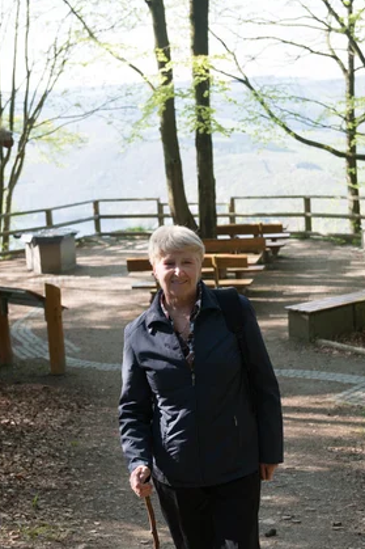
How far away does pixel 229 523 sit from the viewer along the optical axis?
11.7 feet

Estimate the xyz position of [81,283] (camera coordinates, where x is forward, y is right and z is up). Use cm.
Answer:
(1832, -189, -17)

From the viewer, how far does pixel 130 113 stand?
33.0m

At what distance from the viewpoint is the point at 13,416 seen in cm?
897

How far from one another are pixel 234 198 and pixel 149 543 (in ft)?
68.4

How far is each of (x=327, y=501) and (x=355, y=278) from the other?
1109cm

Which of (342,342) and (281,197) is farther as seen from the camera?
(281,197)

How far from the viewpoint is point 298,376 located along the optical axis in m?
10.5

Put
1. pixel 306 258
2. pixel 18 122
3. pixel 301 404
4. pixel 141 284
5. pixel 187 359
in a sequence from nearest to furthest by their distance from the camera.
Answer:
pixel 187 359, pixel 301 404, pixel 141 284, pixel 306 258, pixel 18 122

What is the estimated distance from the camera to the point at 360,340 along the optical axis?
12.1 m

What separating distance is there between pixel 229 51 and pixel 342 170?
819 centimetres

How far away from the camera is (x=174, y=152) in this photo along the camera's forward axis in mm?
19230

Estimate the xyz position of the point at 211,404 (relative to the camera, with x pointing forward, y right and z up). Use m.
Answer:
(3.49, 0.10, -0.47)

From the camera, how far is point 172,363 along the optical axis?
3.53 metres

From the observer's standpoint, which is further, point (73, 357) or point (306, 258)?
point (306, 258)

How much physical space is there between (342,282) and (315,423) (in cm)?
858

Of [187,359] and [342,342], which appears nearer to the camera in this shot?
[187,359]

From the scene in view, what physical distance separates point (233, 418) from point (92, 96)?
30.0 m

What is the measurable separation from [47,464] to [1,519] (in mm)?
1434

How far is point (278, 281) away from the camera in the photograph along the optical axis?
57.3ft

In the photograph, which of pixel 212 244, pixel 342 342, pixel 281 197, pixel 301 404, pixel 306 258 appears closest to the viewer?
pixel 301 404

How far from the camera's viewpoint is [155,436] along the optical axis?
365 centimetres

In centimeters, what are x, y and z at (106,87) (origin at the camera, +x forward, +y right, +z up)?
(3270, -251, 620)
